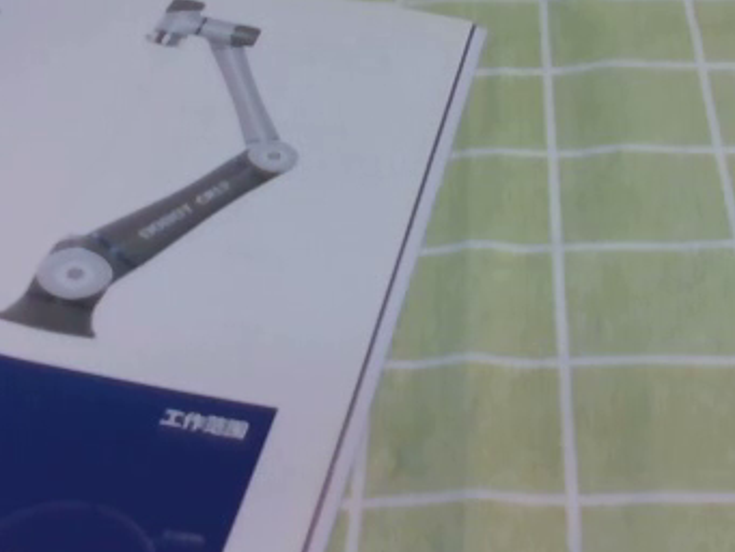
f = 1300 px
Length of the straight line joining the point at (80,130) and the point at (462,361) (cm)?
about 13.7 cm
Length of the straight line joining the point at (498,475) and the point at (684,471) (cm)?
about 4.0 cm
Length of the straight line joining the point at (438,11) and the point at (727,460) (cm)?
about 18.6 cm
